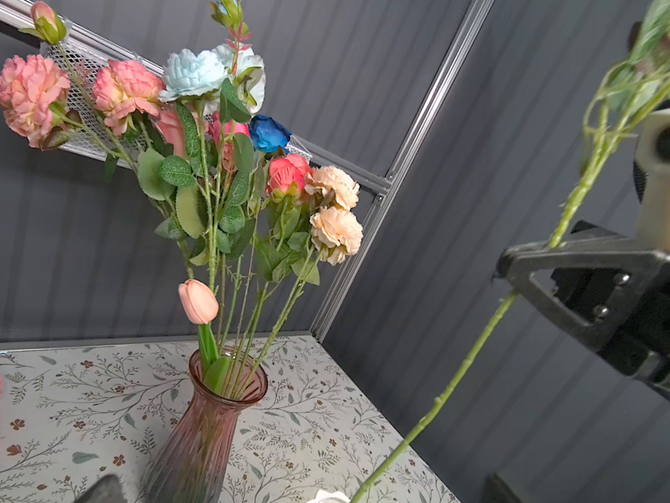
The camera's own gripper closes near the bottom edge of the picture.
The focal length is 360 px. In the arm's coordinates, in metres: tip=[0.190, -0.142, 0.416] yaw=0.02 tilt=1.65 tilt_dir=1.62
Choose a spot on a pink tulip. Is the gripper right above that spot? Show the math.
Pink tulip: pixel (195, 293)
Spot straight below the gripper: below the picture
Offset right in the picture ≈ -0.073 m
Offset up in the picture ≈ 0.274 m
Picture right, in the arm's axes = (cos(yaw), sin(yaw)) = (cos(0.02), sin(0.02)) = (1.000, 0.020)
Picture up, in the arm's axes = (-sin(yaw), cos(yaw)) = (-0.020, 1.000)
Move = offset right * picture right + offset up * picture up = -0.073 * (1.000, 0.020) + 0.274 * (-0.020, 1.000) = (-0.078, 0.273) m
New position = tip + move = (0.190, -0.142) + (-0.078, 0.273) = (0.112, 0.131) m
Distance to move = sqrt((-0.078)^2 + 0.273^2) = 0.284 m
Lined up (within 0.02 m)? 0.284 >= 0.02, so no
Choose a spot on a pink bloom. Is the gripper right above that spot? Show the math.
Pink bloom: pixel (34, 85)
Spot straight below the gripper: below the picture
Offset right in the picture ≈ -0.269 m
Offset up in the picture ≈ 0.306 m
Picture right, in the arm's axes = (cos(yaw), sin(yaw)) = (cos(0.02), sin(0.02)) = (1.000, 0.020)
Picture up, in the arm's axes = (-sin(yaw), cos(yaw)) = (-0.020, 1.000)
Move = offset right * picture right + offset up * picture up = -0.269 * (1.000, 0.020) + 0.306 * (-0.020, 1.000) = (-0.275, 0.301) m
New position = tip + move = (0.190, -0.142) + (-0.275, 0.301) = (-0.085, 0.159) m
Distance to move = sqrt((-0.275)^2 + 0.301^2) = 0.408 m
Lined up (within 0.02 m)? 0.408 >= 0.02, so no
